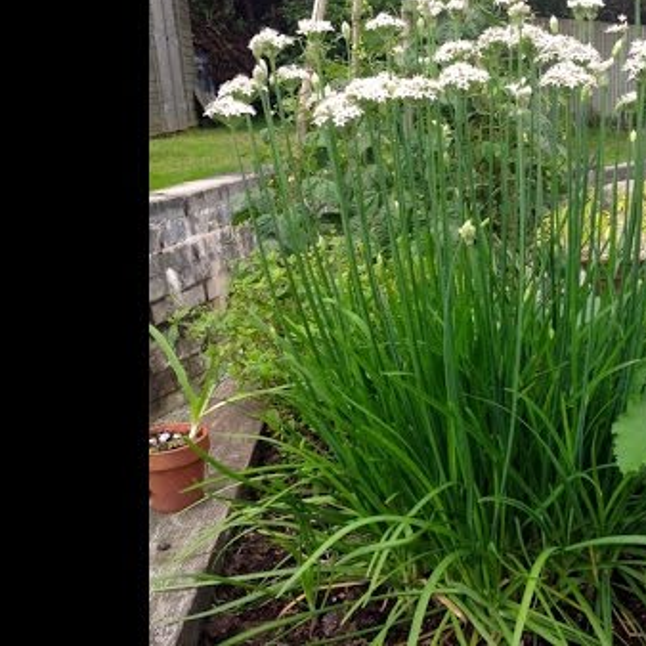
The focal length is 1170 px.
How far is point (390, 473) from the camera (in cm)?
141.4
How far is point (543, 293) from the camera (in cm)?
141.8
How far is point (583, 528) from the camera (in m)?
1.381
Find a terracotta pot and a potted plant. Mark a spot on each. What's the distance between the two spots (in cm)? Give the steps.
Terracotta pot: pixel (176, 471), depth ~ 159.0 cm
Potted plant: pixel (180, 440), depth ~ 162.2 cm
Offset in the image plane ~ 3.8 cm
Depth offset = 162.2 - 159.0 = 3.2 cm
Straight-line distance = sqrt(offset in the image plane**2 + depth offset**2) = sqrt(3.8**2 + 3.2**2) = 5.0 cm
